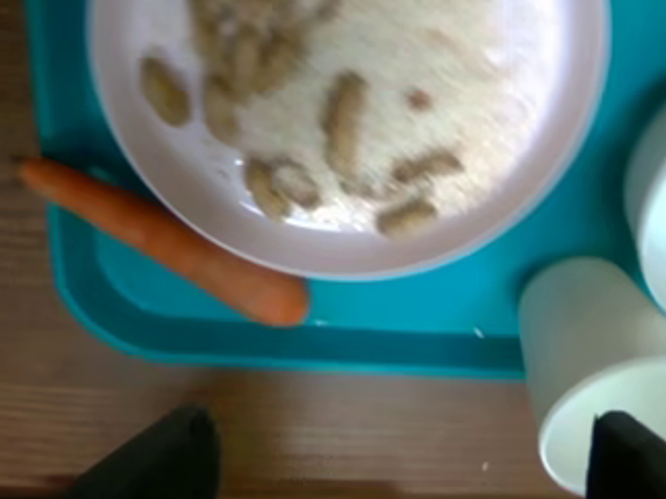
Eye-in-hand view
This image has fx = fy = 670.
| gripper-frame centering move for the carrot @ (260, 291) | left: 5.9 cm / down: 8.3 cm |
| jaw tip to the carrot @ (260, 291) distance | 19.0 cm |
